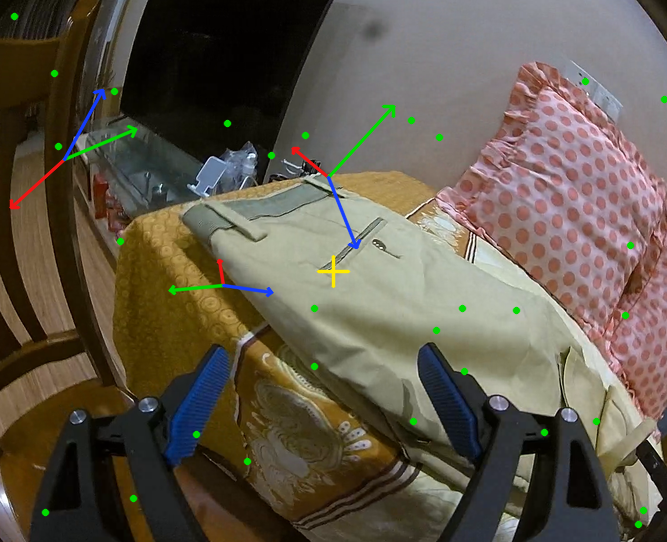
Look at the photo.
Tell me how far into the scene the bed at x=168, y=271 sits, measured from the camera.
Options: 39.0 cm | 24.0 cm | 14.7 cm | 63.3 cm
14.7 cm
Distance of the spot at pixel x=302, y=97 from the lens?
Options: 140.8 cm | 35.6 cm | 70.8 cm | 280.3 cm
70.8 cm
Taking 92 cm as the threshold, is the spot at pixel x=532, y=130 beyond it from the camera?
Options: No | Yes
No
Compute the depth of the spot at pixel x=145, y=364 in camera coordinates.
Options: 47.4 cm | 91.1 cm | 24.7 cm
24.7 cm
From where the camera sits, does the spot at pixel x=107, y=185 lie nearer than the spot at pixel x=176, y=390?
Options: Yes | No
No
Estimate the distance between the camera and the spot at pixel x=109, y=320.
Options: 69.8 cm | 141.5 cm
69.8 cm
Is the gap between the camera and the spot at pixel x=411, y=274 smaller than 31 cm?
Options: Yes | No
Yes
